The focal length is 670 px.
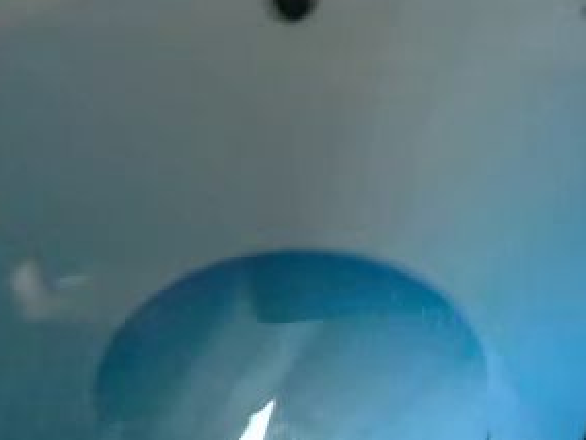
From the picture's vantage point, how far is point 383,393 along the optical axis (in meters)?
0.082

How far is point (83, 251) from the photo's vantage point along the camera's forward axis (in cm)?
7.1

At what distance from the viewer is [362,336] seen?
0.078 metres

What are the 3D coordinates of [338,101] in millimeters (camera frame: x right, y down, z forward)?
(4, -11, 64)

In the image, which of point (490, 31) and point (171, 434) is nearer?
point (490, 31)

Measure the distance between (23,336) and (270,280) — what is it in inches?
1.14

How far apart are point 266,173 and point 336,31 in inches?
0.60

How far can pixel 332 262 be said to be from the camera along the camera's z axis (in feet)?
0.238

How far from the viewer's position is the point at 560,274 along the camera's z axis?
7.4cm

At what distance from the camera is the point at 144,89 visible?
6.3cm

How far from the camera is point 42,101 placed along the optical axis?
0.063 meters

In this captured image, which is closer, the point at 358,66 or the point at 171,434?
the point at 358,66

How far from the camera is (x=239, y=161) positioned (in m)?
0.067

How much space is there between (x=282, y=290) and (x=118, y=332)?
19 millimetres

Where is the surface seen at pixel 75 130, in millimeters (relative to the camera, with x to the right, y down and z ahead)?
(-20, -8, 65)

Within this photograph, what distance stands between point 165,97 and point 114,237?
0.64 inches

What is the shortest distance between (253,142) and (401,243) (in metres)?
0.019

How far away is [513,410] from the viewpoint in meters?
0.084

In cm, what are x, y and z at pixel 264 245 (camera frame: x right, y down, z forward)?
(-0.3, 0.3, 7.1)
